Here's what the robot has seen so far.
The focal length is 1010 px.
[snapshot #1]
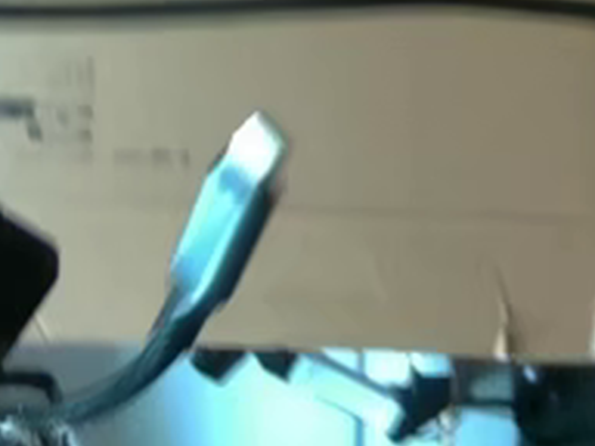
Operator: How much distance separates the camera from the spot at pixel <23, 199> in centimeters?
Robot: 107.4cm.
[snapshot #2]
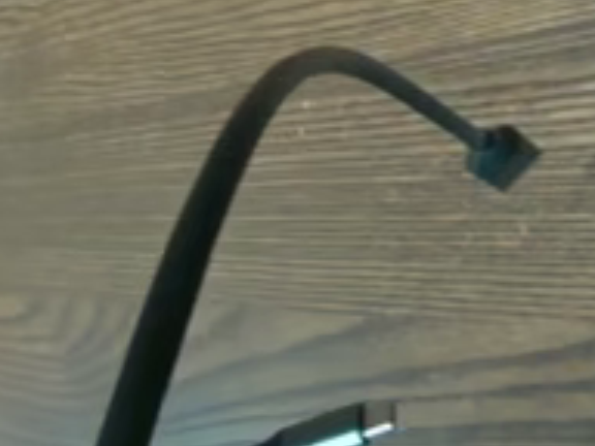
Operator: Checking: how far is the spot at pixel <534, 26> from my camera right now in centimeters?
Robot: 29.6cm.
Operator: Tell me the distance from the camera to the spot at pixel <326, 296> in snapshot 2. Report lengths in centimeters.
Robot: 38.5cm.
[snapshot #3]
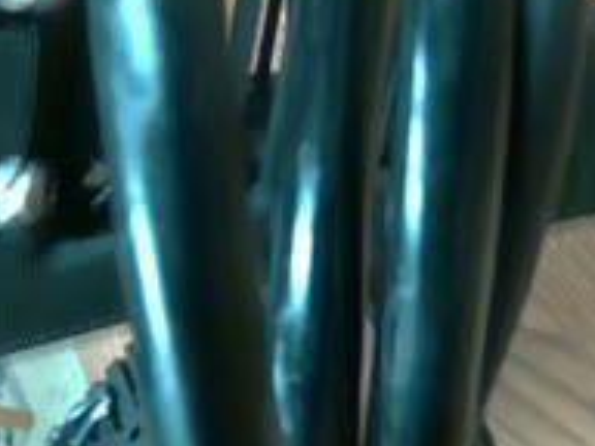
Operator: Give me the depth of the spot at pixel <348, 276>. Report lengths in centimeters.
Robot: 7.2cm.
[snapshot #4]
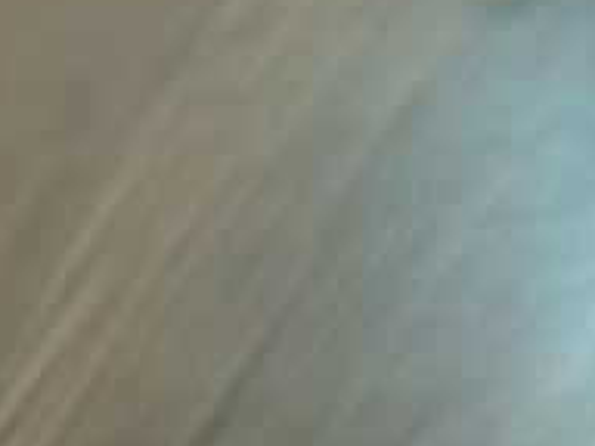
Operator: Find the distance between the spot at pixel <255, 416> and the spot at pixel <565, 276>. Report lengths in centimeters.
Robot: 10.4cm.
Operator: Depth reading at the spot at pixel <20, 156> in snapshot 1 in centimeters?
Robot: 106.6cm.
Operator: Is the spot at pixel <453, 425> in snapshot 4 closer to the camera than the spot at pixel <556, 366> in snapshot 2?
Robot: Yep.
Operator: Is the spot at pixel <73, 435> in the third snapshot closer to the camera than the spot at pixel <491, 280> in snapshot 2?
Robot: Nope.
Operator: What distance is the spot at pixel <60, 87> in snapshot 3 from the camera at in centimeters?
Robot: 9.4cm.
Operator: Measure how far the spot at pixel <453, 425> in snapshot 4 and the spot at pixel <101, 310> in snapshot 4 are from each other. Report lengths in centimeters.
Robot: 12.3cm.
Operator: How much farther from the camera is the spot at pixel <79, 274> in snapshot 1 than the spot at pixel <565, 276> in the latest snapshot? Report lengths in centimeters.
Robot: 83.1cm.
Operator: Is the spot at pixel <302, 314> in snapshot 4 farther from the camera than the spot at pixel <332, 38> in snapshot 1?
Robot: Nope.
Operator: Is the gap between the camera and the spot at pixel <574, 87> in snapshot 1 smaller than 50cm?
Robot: Nope.
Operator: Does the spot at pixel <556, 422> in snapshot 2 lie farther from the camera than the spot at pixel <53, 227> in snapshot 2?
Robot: Nope.
